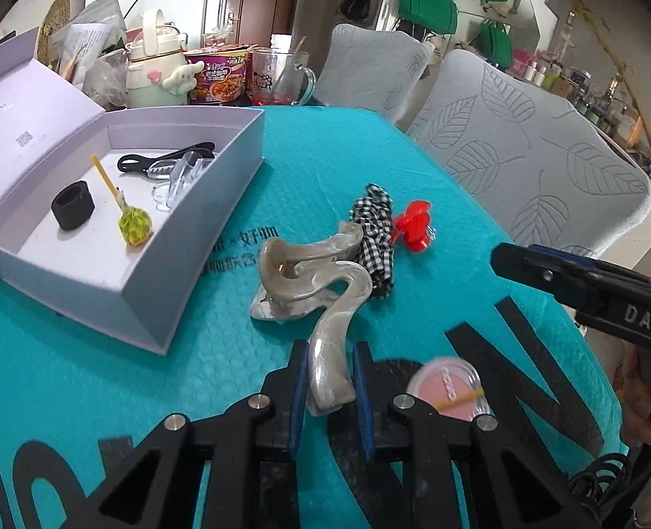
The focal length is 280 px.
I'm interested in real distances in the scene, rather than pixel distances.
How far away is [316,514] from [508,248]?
163 mm

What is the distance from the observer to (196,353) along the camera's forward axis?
0.441 ft

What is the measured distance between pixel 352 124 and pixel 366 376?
351 mm

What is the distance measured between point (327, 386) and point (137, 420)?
0.341ft

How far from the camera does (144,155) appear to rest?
25.1 centimetres

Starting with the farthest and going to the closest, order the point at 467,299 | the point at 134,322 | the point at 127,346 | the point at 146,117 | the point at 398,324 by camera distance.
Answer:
the point at 146,117 → the point at 467,299 → the point at 398,324 → the point at 127,346 → the point at 134,322

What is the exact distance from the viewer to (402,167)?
0.300m

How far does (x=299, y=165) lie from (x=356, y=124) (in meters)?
0.142

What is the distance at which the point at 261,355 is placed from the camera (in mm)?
141

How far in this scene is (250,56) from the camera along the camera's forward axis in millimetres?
413

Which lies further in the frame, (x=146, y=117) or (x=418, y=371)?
(x=146, y=117)

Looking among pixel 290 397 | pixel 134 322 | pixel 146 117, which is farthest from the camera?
pixel 146 117

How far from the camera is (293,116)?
1.116 ft

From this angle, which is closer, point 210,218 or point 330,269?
point 330,269

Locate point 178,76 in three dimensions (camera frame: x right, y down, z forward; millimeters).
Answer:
(-201, -260, 273)

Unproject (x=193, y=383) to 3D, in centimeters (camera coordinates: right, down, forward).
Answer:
(-7.0, 6.1, 12.3)

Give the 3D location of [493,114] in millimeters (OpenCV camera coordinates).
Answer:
(285, -260, 358)

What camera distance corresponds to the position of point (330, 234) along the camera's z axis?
0.212 meters

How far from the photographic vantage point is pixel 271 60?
1.015 ft

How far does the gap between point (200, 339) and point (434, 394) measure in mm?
133

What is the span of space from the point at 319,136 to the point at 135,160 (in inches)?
8.49

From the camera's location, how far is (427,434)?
59mm

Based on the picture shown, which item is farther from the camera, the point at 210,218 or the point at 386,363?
the point at 210,218
